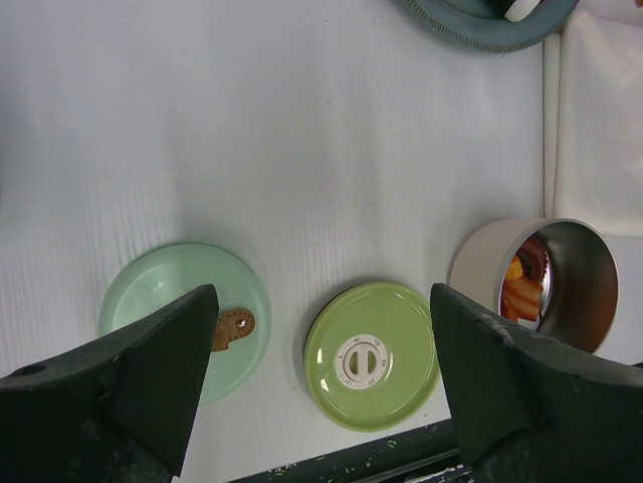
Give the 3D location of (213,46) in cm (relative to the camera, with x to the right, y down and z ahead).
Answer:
(-7.6, -12.9, 26.0)

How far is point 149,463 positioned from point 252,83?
24.0 centimetres

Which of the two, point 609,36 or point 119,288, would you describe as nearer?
point 119,288

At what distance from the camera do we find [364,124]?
296mm

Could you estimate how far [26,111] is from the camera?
230mm

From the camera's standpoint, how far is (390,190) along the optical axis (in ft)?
1.005

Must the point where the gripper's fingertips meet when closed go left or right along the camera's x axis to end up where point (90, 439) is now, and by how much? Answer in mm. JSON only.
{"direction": "left", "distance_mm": 41}

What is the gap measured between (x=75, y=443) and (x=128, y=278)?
0.618ft

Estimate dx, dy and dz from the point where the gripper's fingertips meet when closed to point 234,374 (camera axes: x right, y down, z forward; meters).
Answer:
(-0.059, 0.069, 0.109)

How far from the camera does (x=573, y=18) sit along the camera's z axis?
327 millimetres

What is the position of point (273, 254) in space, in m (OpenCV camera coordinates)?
(-0.039, 0.010, 0.281)

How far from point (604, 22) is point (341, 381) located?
373 mm

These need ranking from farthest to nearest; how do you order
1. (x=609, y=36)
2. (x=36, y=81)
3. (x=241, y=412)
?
(x=609, y=36), (x=241, y=412), (x=36, y=81)

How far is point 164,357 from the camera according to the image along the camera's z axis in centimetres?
10.1

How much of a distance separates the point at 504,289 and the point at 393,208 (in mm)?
110

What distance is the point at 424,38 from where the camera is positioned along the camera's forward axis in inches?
12.09

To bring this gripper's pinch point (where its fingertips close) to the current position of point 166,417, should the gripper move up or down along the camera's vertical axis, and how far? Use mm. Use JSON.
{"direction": "down", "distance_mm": 27}

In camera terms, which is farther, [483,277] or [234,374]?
[483,277]

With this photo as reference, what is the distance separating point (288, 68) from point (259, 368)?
0.705ft

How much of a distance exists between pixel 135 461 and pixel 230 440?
21.6cm

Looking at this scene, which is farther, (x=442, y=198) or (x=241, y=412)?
(x=442, y=198)

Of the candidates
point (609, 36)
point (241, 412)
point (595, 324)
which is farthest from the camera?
point (609, 36)

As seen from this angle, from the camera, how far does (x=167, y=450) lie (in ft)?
0.337

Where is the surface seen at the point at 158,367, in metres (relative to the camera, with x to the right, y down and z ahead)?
(-0.043, 0.032, 0.098)

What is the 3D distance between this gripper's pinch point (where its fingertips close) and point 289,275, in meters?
0.139

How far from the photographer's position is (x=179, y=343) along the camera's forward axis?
111 millimetres

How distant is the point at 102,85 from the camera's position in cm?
24.1
